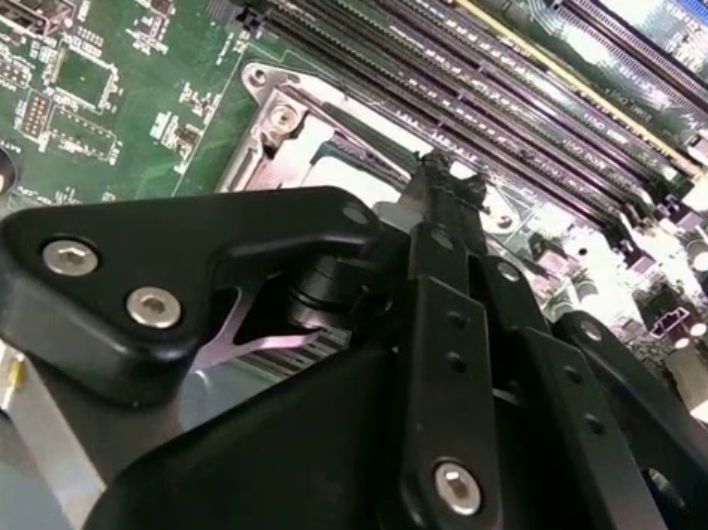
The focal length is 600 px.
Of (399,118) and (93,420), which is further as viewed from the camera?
(399,118)

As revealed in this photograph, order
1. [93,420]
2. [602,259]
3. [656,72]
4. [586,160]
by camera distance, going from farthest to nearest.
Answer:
1. [602,259]
2. [586,160]
3. [656,72]
4. [93,420]

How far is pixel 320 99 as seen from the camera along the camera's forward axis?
17.9 centimetres

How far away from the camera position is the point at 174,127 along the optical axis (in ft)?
0.63

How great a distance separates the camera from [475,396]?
0.254 feet

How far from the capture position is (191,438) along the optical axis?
2.58 inches

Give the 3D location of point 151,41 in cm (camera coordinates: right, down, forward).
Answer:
(-5.9, -6.6, 17.5)

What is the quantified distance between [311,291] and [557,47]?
0.11 meters

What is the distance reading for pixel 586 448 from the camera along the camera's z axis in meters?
0.07

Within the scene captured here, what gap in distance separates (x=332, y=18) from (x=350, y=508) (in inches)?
5.35

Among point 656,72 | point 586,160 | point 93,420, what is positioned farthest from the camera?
point 586,160

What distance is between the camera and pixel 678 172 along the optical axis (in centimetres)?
17.4

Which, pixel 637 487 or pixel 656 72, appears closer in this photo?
pixel 637 487

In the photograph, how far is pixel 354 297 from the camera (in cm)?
11.1

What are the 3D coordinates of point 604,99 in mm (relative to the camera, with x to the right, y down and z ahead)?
(73, -49, 167)

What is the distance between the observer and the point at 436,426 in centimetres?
6.9

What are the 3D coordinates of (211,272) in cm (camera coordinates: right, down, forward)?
(-2.0, 0.1, 8.5)

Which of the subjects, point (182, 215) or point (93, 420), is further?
point (182, 215)

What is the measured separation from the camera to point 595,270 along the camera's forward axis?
0.21 meters

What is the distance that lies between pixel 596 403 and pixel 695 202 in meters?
0.12

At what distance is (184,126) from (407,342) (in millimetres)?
134

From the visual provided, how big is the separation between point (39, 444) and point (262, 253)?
0.04 metres
